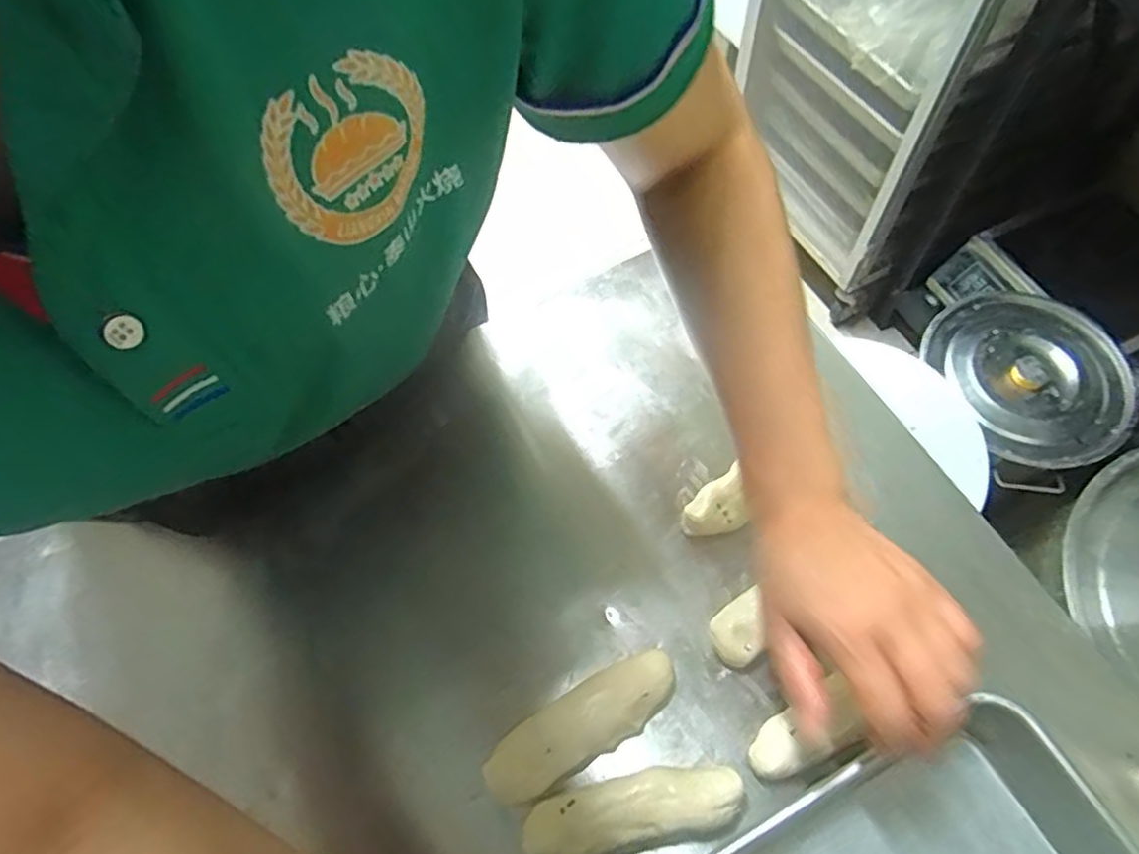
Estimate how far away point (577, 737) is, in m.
0.39
